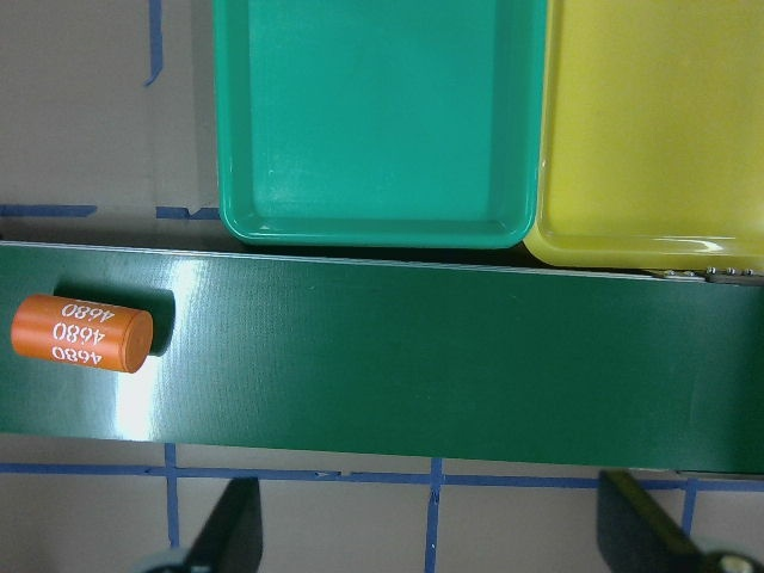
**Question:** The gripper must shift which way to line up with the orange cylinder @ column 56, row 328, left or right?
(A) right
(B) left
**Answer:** B

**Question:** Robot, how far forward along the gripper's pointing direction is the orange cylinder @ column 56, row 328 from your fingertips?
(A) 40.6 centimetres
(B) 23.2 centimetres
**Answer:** B

